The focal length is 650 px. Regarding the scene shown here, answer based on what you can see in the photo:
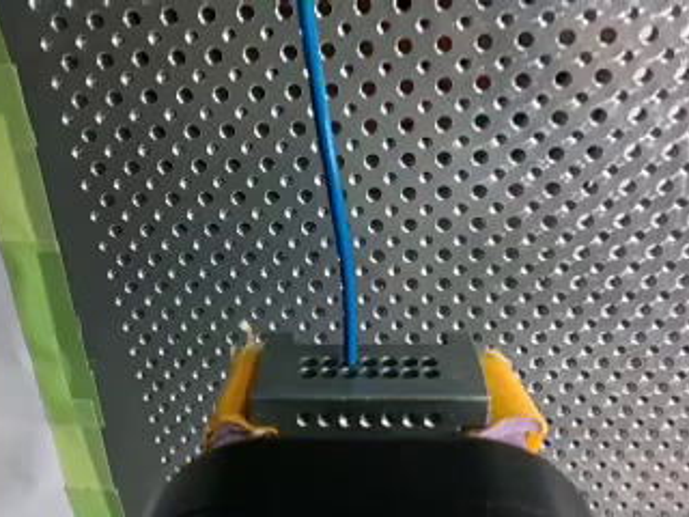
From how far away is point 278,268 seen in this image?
405 mm

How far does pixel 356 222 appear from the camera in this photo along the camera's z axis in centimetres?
38.5

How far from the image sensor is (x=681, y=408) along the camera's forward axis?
0.42 m

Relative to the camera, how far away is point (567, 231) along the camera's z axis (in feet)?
1.23

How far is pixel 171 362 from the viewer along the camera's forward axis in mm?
449

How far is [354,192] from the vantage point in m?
0.38

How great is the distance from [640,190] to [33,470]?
1.604 ft

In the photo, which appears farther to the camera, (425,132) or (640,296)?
(640,296)

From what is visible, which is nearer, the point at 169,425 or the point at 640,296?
the point at 640,296

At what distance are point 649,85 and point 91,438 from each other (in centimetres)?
44.3

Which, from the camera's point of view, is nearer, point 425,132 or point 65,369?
point 425,132

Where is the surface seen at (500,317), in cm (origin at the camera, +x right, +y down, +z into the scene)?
(9.9, 3.7, 40.6)

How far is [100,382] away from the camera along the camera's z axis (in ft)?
1.52

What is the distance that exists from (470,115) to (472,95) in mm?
10

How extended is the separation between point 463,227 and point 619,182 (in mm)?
88

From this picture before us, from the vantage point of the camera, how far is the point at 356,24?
333mm

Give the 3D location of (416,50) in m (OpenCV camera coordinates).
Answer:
(0.037, -0.106, 0.335)

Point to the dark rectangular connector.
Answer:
(375, 408)
